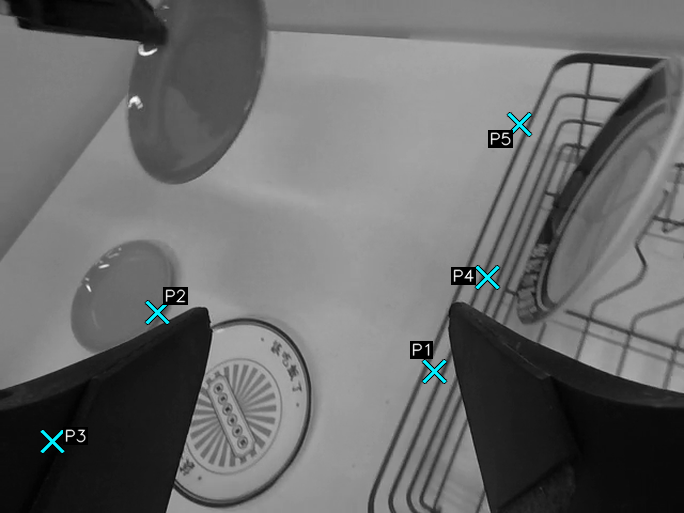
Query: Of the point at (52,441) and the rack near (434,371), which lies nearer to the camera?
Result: point at (52,441)
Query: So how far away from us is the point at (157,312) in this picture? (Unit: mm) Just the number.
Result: 506
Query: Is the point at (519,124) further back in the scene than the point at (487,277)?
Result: yes
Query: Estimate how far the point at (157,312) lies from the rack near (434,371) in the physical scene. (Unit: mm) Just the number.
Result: 331
